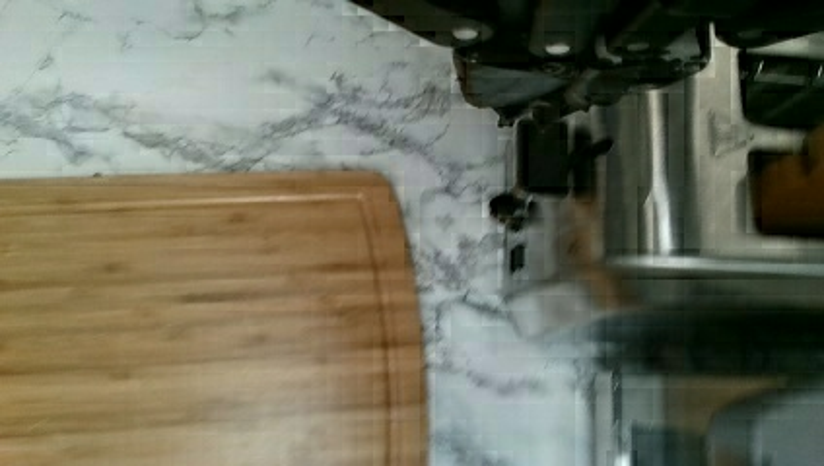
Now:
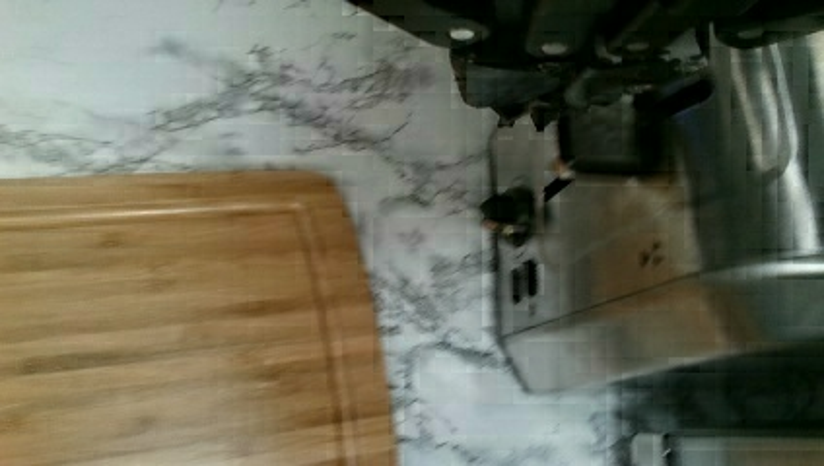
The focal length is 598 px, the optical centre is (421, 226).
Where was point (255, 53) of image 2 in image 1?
[334, 79]
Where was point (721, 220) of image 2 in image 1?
[619, 229]
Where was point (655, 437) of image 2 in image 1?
[609, 376]
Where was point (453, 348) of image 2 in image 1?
[472, 303]
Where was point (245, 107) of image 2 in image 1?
[327, 121]
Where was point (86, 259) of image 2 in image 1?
[222, 230]
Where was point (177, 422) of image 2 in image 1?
[280, 340]
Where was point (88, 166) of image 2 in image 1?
[220, 163]
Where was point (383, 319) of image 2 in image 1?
[420, 280]
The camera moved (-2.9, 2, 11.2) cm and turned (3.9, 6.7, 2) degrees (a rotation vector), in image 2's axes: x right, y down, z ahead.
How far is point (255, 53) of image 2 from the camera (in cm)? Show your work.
In image 1: (334, 79)
Lens distortion: small
Without the rotation = (334, 79) rotated by (-3.9, -6.7, -2) degrees = (258, 123)
Parallax in y = 123 − 53 = 70 px
Pixels from centre = 123 − 226 = -103 px
Depth = (focal length × move down − pixels from centre × move ahead) ÷ parallax = (598 × 2 − (-103) × 11.2) ÷ 70 = (1196 − (-1153.6)) ÷ 70 = 2349.6 ÷ 70 = 33.6 cm
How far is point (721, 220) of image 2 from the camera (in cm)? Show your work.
In image 1: (619, 229)
Lens distortion: small
Without the rotation = (619, 229) rotated by (-3.9, -6.7, -2) degrees = (545, 264)
Parallax in x = 545 − 721 = -176 px
Pixels from centre = 545 − 421 = 124 px
Depth = (focal length × move right − pixels from centre × move ahead) ÷ parallax = (598 × (-2.9) − 124 × 11.2) ÷ (-176) = (-1734.2 − 1388.8) ÷ (-176) = -3123 ÷ (-176) = 17.7 cm
